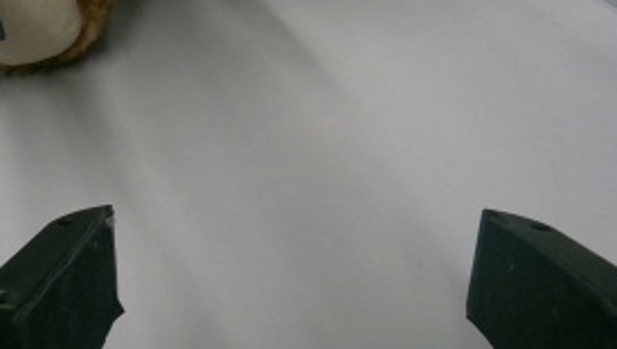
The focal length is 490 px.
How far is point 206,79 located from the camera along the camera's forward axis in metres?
0.210

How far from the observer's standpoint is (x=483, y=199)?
0.565 ft

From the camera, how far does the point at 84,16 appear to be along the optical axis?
0.196 meters

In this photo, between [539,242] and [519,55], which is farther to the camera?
[519,55]

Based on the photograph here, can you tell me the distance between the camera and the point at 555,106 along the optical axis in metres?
0.199

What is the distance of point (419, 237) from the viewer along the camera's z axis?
0.162 metres

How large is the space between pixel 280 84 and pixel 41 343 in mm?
161

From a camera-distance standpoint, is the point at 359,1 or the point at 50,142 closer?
the point at 50,142

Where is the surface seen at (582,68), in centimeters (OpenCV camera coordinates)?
(10.8, -4.2, 21.2)

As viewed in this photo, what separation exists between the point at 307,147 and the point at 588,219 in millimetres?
95

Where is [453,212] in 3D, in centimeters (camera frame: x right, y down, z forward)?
(4.7, 1.3, 16.9)

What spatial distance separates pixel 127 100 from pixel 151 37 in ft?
0.142

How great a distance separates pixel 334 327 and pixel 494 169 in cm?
8.2

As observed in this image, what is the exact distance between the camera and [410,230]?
16.4 cm

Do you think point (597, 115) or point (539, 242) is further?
point (597, 115)

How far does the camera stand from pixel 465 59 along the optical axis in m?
0.217

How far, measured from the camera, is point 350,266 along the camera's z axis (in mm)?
155

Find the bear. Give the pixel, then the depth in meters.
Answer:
(32, 14), 0.181 meters
